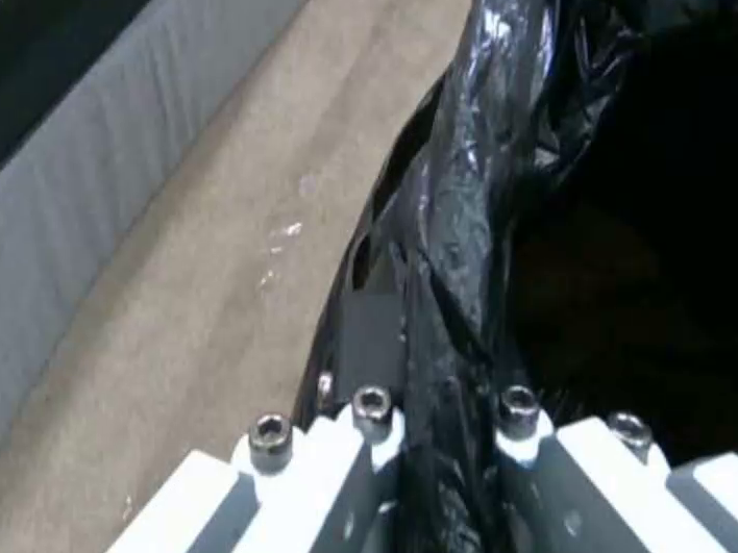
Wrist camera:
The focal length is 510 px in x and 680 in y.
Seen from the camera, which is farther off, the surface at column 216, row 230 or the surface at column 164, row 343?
surface at column 216, row 230

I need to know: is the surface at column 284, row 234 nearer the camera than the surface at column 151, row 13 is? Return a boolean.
False

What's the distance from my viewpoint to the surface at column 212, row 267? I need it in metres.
0.638

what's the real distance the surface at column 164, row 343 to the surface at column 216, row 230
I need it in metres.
0.141

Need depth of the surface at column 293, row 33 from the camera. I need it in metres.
0.918

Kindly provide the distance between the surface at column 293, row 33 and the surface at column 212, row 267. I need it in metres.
0.429

